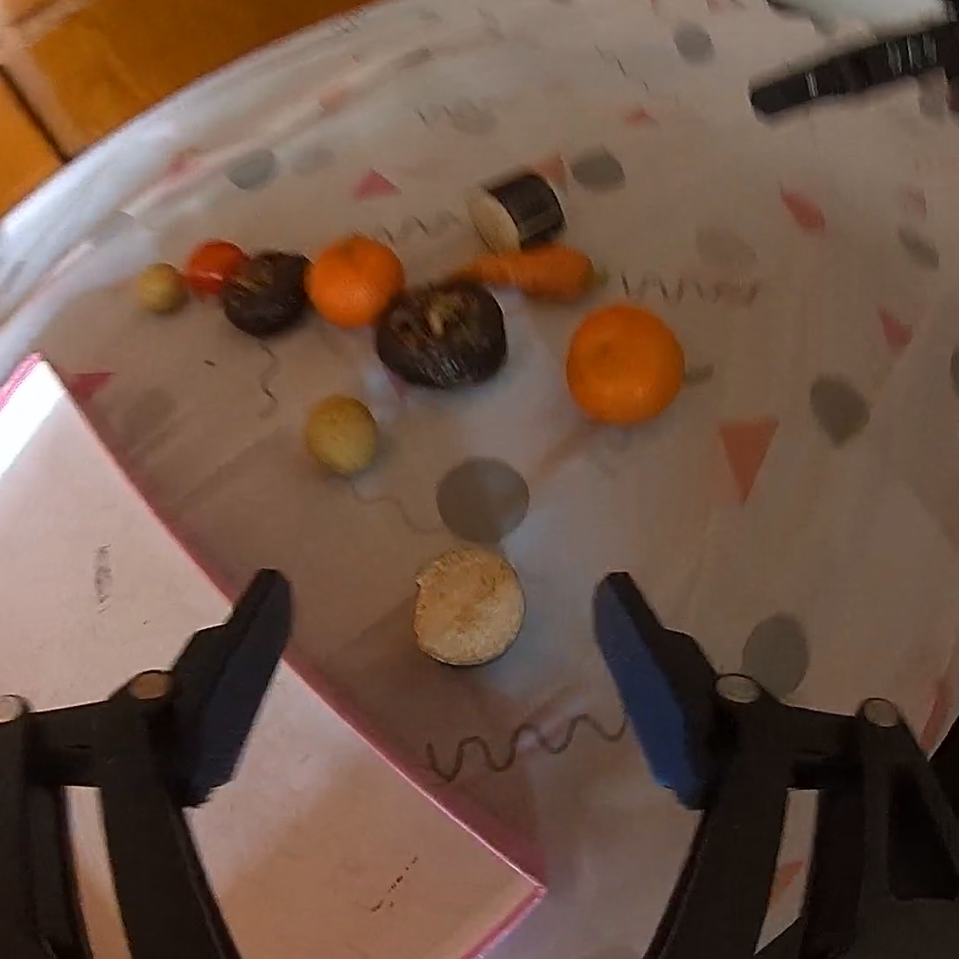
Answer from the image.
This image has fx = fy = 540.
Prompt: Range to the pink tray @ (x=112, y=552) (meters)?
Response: 0.184 meters

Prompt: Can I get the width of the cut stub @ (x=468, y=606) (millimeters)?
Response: 30 millimeters

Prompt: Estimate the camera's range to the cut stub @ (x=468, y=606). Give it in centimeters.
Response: 14.0 centimeters

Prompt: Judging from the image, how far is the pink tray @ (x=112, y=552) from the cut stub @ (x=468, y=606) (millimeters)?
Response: 146 millimeters

